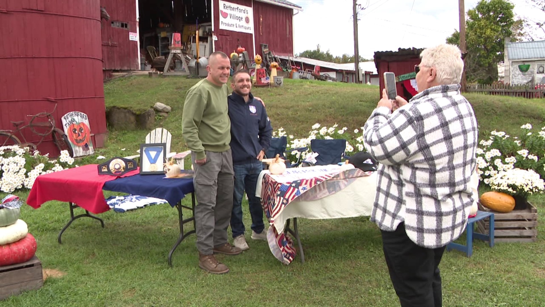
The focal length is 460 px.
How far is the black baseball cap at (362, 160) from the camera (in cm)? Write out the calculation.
Opposite edges: (349, 157), (376, 169)
Real size ≈ 31.1 cm
Size in pixels = sqrt((376 - 349)^2 + (169 - 157)^2) = 30 px
Distance from the camera = focal length * real size / size in pixels = 460 * 31.1 / 30 = 476.9 cm
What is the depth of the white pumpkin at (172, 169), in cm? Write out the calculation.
Opposite edges: (172, 158), (172, 178)
Real size ≈ 19.0 cm
Size in pixels = 178 - 158 = 20 px
Distance from the camera = focal length * real size / size in pixels = 460 * 19.0 / 20 = 437.0 cm
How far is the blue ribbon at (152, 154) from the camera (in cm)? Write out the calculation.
Opposite edges: (144, 150), (163, 150)
Real size ≈ 19.6 cm
Size in pixels = 163 - 144 = 19 px
Distance from the camera = focal length * real size / size in pixels = 460 * 19.6 / 19 = 474.5 cm
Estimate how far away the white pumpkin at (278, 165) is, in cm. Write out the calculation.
Opposite edges: (277, 154), (277, 174)
Real size ≈ 19.2 cm
Size in pixels = 174 - 154 = 20 px
Distance from the camera = focal length * real size / size in pixels = 460 * 19.2 / 20 = 441.6 cm
